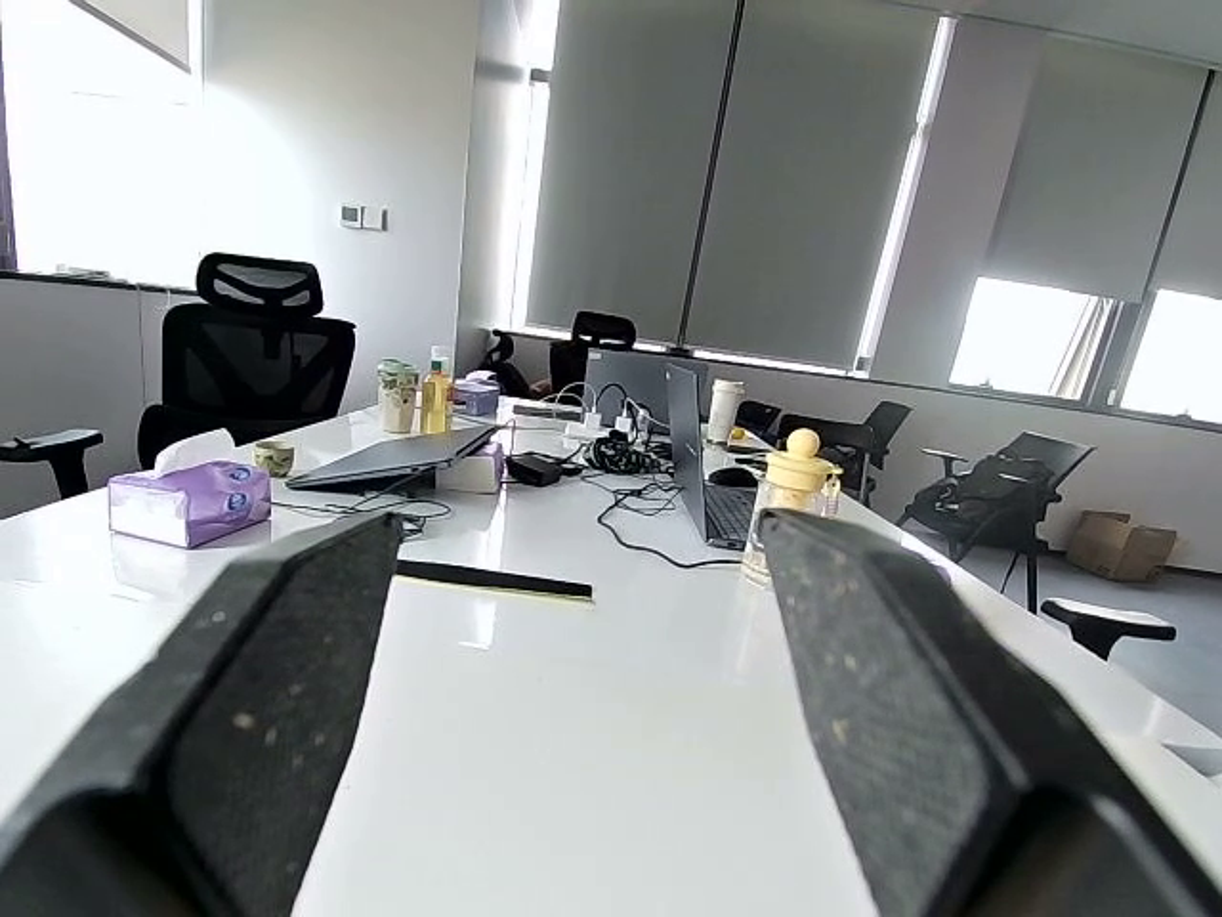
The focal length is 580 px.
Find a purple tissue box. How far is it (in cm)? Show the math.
Pixel: (188, 507)
Edges: (185, 469), (196, 545)
Apparent size = sqrt((196 - 185)^2 + (545 - 469)^2) = 77 px
True size ≈ 8.0 cm
Depth = focal length * true size / apparent size = 580 * 8.0 / 77 = 60.3 cm
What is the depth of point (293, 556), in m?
0.074
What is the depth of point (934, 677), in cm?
5.9
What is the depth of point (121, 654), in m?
0.405
